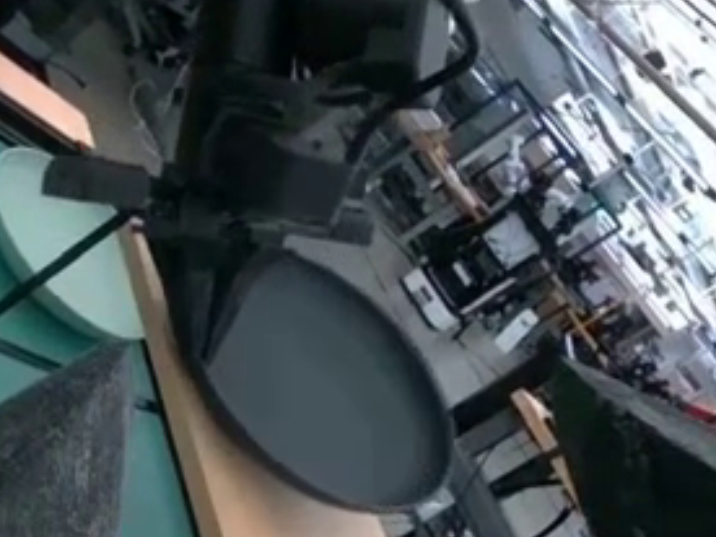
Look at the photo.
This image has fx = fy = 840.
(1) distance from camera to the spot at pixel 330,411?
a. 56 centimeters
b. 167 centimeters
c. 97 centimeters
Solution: a
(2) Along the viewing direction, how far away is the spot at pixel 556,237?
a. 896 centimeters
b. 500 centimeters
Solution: b
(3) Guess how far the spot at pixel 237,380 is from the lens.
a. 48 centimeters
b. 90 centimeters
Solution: a
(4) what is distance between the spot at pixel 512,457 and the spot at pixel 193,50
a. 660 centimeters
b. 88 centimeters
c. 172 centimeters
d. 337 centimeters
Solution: d
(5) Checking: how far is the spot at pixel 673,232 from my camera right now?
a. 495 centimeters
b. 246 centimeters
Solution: a
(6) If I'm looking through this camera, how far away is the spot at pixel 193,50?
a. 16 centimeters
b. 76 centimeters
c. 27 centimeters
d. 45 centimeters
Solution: d
